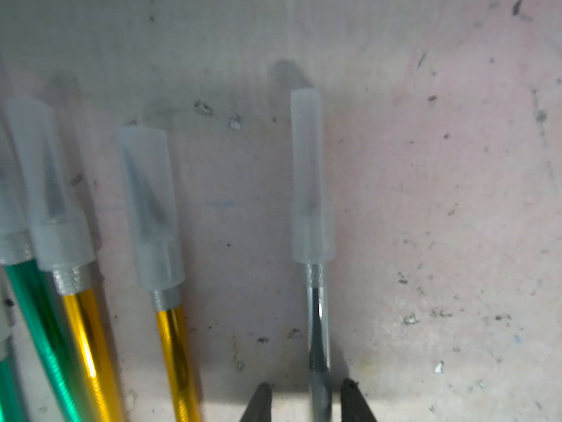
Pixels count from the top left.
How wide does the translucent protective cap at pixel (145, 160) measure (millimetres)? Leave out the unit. 14
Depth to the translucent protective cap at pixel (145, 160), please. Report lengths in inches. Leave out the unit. 2.9
